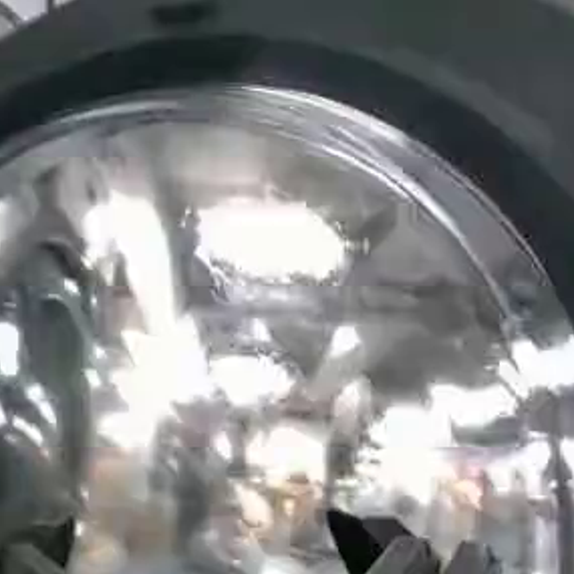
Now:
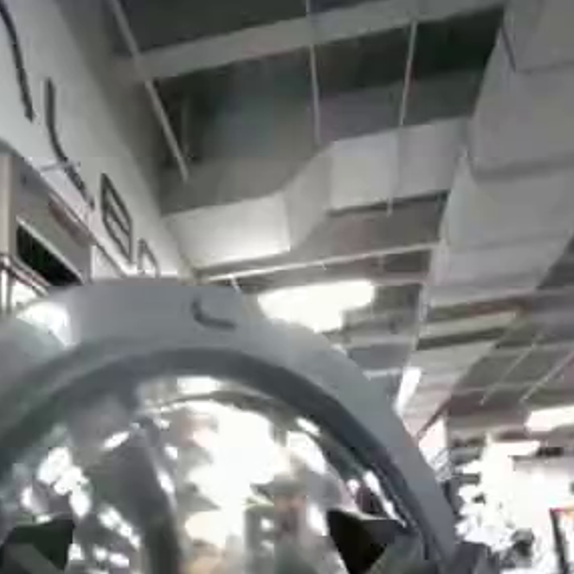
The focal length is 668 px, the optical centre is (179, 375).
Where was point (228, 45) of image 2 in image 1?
out of view
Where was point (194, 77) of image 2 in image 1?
out of view
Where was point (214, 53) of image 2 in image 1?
out of view
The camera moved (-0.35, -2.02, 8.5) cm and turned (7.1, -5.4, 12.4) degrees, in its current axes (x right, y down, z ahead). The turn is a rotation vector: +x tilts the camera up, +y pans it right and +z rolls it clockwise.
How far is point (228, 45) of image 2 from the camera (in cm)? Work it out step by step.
Match in image 1: out of view, so can't triangulate
Depth by eye ~ 440.6 cm
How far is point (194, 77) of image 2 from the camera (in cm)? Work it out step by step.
Match in image 1: out of view, so can't triangulate
Depth by eye ~ 542.8 cm
